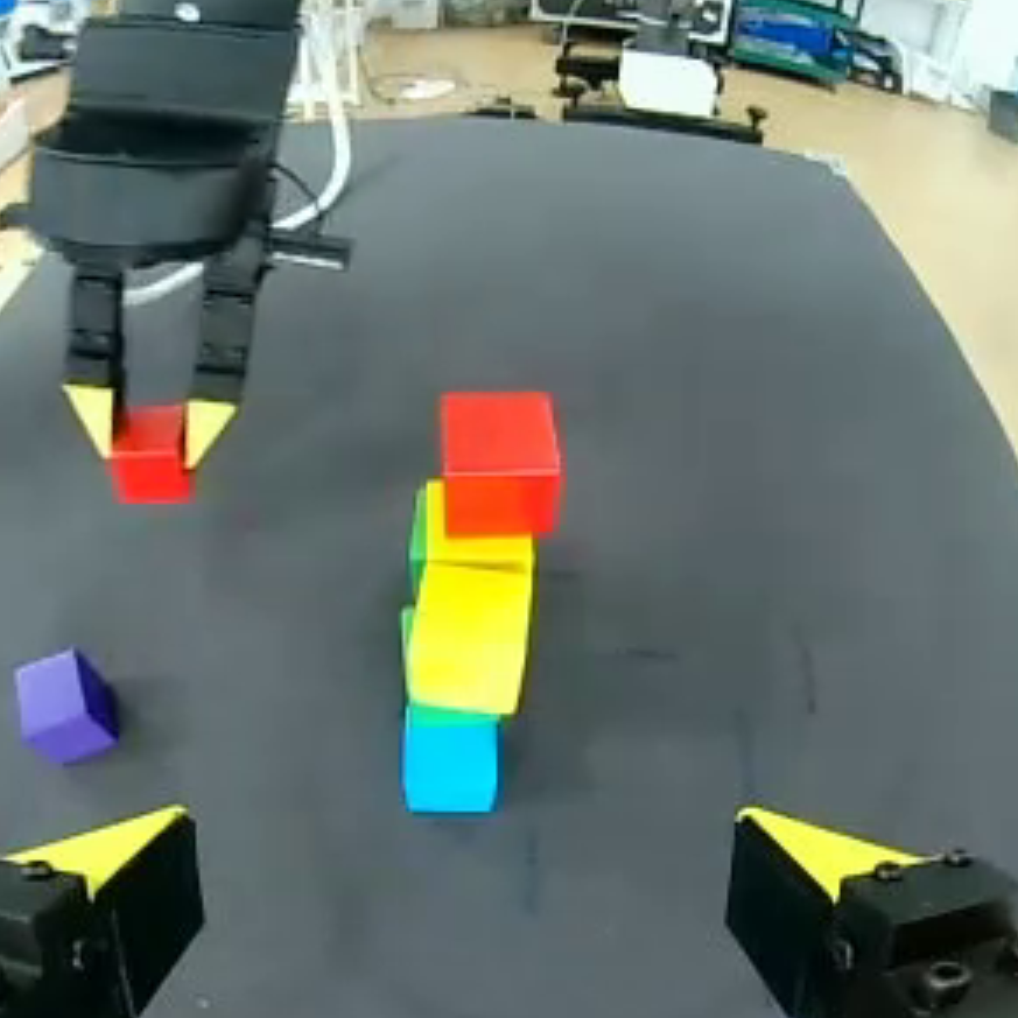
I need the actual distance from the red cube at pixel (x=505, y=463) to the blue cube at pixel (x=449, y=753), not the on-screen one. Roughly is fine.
It's about 0.10 m.
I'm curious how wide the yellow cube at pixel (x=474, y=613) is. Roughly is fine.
The yellow cube at pixel (x=474, y=613): about 0.03 m.
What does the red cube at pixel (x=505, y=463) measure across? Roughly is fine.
Somewhere near 0.03 m.
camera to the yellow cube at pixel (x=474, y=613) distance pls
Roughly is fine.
I'd say 0.20 m.
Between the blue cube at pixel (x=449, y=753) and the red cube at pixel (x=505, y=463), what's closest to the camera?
Pretty sure it's the red cube.
